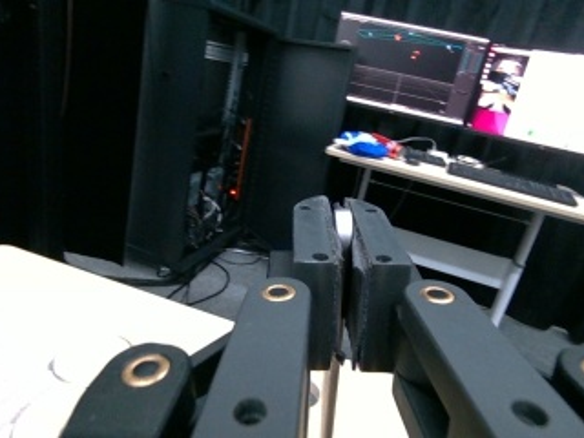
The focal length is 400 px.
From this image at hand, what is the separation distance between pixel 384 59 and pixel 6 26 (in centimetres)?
132.0

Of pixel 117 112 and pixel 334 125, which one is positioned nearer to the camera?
pixel 117 112

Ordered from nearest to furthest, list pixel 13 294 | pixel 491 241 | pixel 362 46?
pixel 13 294, pixel 362 46, pixel 491 241

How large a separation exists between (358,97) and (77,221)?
49.06 inches

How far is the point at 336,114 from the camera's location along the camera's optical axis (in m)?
1.553

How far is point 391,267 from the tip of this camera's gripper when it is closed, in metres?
0.036

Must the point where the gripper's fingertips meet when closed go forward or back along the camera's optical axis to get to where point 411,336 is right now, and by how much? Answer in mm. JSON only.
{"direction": "back", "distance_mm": 44}

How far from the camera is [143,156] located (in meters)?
1.494

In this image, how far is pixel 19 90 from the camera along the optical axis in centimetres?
131.1

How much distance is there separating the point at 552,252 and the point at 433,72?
3.368ft

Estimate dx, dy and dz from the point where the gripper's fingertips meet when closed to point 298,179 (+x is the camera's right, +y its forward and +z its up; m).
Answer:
(0.019, 1.668, 0.182)

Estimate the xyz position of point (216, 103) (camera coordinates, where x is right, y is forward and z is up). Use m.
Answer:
(-0.358, 1.894, 0.551)

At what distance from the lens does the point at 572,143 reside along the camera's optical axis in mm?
1416

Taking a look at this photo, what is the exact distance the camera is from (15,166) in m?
1.379

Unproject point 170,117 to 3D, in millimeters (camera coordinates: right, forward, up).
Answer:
(-458, 1512, 384)

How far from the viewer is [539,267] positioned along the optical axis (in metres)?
1.864

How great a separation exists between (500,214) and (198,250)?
136.7cm

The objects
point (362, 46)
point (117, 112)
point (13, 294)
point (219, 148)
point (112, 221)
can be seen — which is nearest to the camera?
point (13, 294)

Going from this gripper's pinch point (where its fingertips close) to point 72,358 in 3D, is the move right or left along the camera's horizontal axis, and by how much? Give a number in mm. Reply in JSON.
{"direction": "left", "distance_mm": 190}

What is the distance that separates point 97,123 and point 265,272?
39.19 inches

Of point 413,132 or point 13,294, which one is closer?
point 13,294

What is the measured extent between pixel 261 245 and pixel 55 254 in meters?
1.027

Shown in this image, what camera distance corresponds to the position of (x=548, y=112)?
1.442 meters

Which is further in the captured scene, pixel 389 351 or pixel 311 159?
pixel 311 159

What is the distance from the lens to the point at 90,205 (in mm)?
1509

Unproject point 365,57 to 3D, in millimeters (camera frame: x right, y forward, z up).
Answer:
(310, 1646, 675)

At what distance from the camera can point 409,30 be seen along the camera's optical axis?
156.6cm
